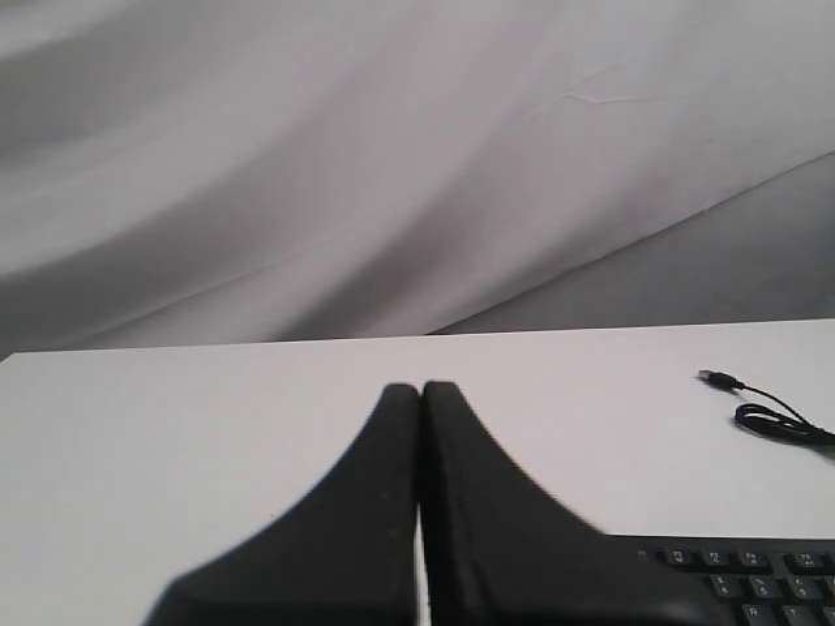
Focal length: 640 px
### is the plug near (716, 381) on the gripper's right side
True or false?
true

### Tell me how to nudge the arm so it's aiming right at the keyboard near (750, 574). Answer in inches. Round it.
5 right; 5 down

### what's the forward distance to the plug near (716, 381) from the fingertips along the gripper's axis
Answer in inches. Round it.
11

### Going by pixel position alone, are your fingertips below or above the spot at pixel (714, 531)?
above

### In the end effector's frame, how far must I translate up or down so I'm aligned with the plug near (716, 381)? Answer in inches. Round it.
6 down

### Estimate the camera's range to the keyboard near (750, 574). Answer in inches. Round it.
10

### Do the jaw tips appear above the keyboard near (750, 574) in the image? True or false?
true

